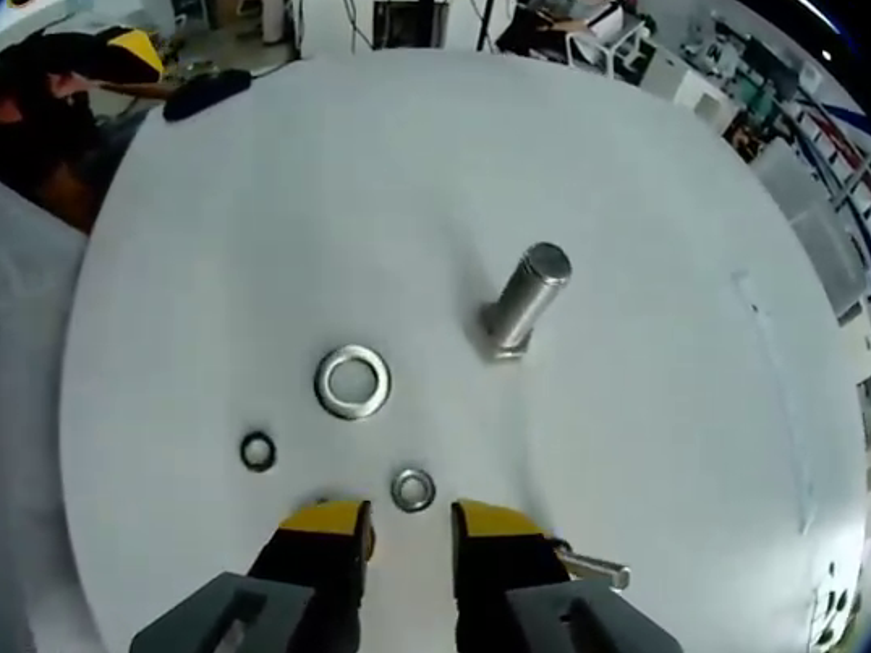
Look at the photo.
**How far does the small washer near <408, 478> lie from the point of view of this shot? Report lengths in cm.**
Approx. 14.1 centimeters.

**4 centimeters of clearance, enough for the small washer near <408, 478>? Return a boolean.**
True

